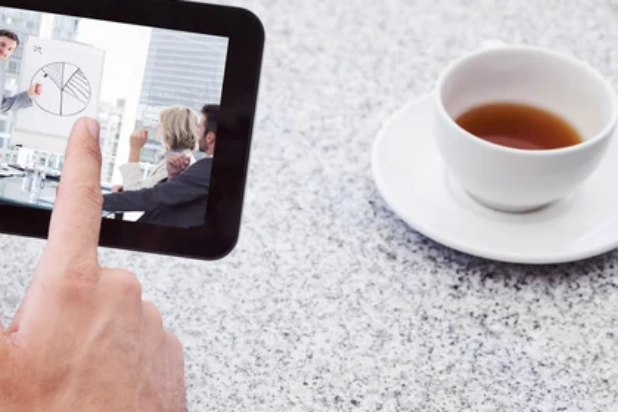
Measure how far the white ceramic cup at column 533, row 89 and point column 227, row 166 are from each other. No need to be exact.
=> 18 centimeters
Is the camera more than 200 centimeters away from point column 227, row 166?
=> nope
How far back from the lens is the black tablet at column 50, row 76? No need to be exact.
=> 70 centimeters
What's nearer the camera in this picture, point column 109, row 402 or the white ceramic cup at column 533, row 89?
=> point column 109, row 402
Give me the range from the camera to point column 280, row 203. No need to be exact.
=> 78 centimeters
